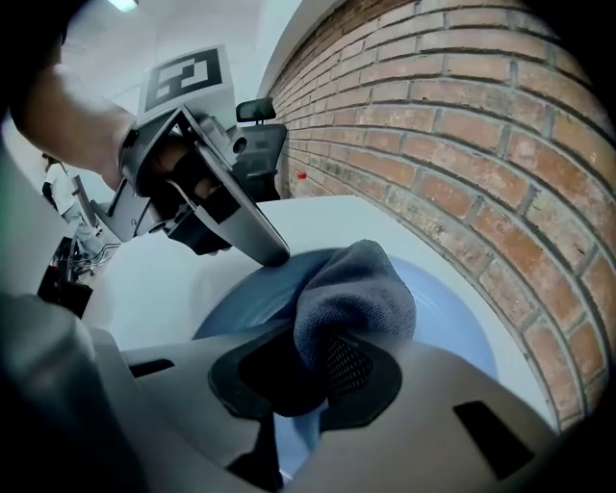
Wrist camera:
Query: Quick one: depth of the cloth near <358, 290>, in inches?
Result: It's 3.6 inches away.
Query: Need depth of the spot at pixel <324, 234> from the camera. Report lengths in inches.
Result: The depth is 9.8 inches.
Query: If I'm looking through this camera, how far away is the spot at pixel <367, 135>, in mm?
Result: 311 millimetres from the camera.
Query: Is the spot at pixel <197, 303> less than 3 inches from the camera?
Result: no
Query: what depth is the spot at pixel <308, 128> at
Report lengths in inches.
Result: Roughly 23.1 inches.
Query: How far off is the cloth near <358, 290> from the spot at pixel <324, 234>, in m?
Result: Approximately 0.164 metres.
